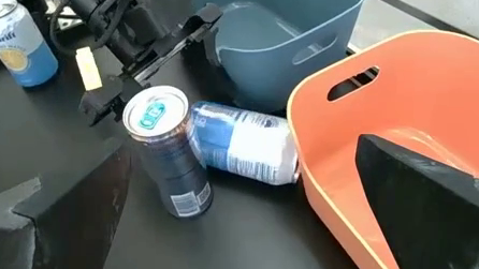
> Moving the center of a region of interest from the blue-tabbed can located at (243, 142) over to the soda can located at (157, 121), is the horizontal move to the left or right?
left
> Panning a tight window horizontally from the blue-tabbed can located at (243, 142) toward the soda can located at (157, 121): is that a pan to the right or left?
left
